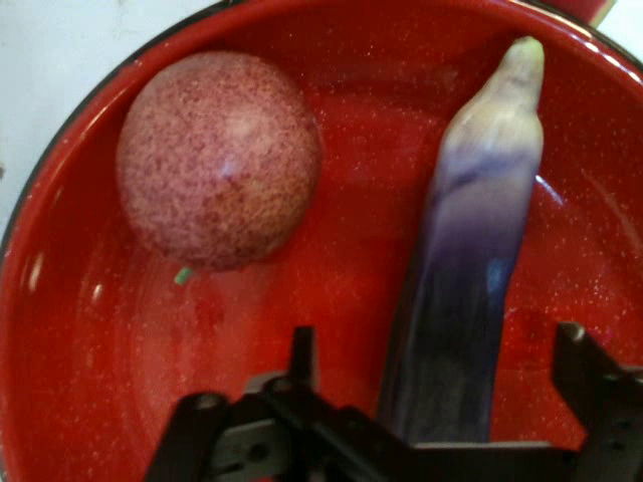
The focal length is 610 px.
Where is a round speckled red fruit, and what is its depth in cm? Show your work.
Position in the image: (216, 161)
Endpoints: (183, 263), (252, 55)
Span in the image = √((252 − 183)² + (263 − 55)²) = 219 px
Physical span ≈ 6.5 cm
Distance = focal length × physical span ÷ span in the image = 610 × 6.5 ÷ 219 = 18.1 cm
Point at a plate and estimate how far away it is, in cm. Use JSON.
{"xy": [80, 382], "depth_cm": 22.0}
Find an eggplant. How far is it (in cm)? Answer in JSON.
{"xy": [462, 291], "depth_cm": 18.4}
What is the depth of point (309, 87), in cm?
21.2
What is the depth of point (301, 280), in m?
0.221
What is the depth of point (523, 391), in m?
0.216
